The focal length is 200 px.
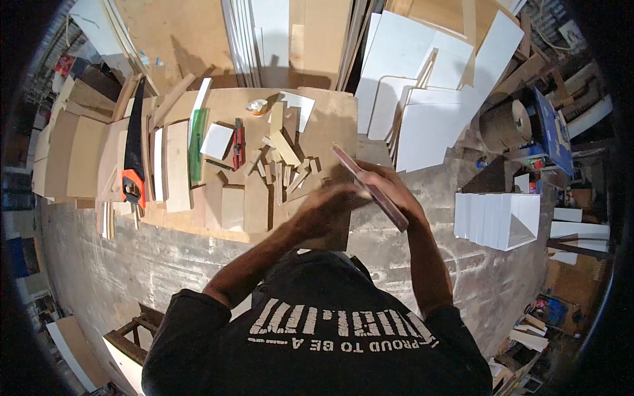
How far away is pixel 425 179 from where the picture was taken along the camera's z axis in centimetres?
146.6

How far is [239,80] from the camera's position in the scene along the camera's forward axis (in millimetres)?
1127

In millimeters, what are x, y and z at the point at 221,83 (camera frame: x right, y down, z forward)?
(-615, -728, 1109)

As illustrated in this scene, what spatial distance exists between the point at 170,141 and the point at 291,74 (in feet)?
2.815

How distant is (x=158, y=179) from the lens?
1.814ft

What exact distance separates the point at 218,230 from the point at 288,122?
418 mm

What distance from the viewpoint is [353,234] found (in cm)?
146.3

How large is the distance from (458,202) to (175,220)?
6.151 ft

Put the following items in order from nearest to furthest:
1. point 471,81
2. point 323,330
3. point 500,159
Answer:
point 323,330 → point 471,81 → point 500,159

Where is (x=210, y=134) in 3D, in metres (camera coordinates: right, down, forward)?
(-0.344, -0.192, 0.595)

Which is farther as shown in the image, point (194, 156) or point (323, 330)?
point (194, 156)

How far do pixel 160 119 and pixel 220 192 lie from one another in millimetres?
411

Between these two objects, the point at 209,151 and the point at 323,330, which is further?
the point at 209,151

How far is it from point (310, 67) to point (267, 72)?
0.970 feet

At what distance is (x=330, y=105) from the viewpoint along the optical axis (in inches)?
24.89

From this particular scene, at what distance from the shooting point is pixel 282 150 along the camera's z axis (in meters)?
0.617

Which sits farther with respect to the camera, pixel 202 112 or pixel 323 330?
pixel 202 112

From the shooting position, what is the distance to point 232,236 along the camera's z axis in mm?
617

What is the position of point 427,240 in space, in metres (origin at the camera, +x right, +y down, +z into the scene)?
(0.214, 0.092, 0.335)

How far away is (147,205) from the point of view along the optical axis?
22.39 inches

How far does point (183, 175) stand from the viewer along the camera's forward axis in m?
0.575

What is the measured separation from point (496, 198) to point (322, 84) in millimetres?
1364

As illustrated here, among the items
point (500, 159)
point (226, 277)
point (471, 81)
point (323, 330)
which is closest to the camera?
point (323, 330)
